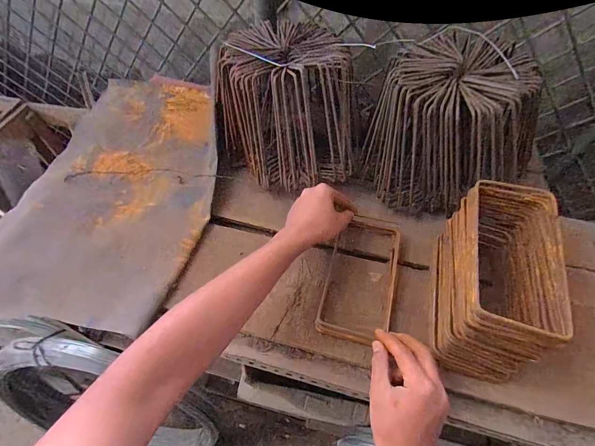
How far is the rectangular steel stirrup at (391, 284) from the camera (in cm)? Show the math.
Edges: (378, 218), (348, 340)
Physical span ≈ 19.4 cm
Apparent span = √((378 − 348)² + (340 − 218)²) = 126 px
Focal length ≈ 320 px
Distance from the camera = focal length × physical span ÷ apparent span = 320 × 19.4 ÷ 126 = 49.3 cm
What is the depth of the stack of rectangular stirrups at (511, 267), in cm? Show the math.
Edges: (499, 181), (499, 383)
Physical span ≈ 26.7 cm
Apparent span = 383 − 181 = 202 px
Distance from the camera = focal length × physical span ÷ apparent span = 320 × 26.7 ÷ 202 = 42.3 cm
